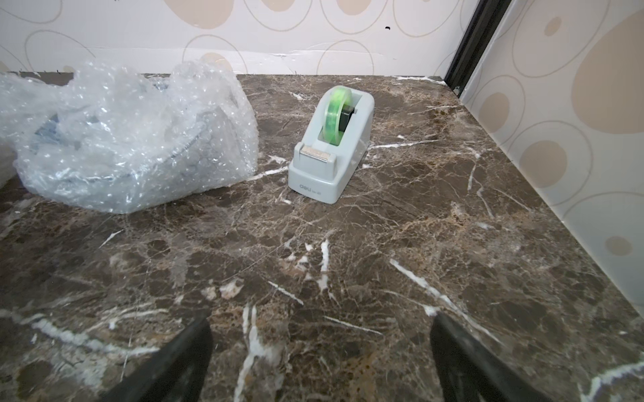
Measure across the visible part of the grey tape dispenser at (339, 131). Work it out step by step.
Physical size ≈ 11.9 cm
Opposite edges: (305, 195), (361, 91)
Size in pixels = √((361 - 305)² + (195 - 91)²) = 118 px
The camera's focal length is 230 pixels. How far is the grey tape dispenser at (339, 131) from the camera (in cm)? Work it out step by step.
Depth = focal length × physical size / size in pixels = 230 × 11.9 / 118 = 23.2 cm
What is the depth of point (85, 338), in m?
0.141
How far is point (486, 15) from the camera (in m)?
0.338
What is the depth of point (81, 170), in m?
0.132
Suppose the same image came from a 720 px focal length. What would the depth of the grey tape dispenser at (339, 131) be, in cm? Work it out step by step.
Depth = focal length × physical size / size in pixels = 720 × 11.9 / 118 = 72.6 cm
